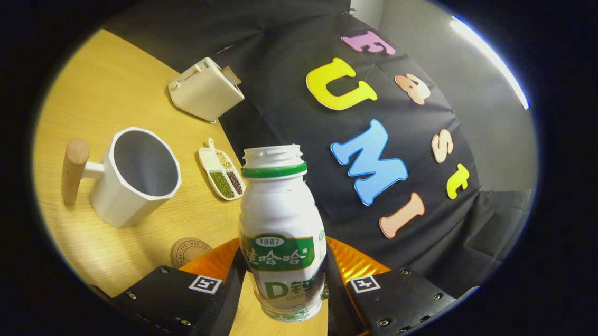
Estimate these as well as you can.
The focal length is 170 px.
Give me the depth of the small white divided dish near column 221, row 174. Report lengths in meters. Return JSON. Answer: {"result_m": 0.391}
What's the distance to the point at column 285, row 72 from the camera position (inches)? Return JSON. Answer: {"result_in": 27.5}
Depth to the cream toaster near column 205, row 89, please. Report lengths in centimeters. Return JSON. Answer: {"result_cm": 35.9}
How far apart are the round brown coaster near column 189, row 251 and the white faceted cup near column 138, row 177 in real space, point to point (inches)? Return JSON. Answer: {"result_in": 5.2}
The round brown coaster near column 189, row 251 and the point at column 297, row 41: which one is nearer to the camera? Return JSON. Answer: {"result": "round brown coaster near column 189, row 251"}
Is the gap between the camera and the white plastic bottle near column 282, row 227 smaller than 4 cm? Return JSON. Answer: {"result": false}
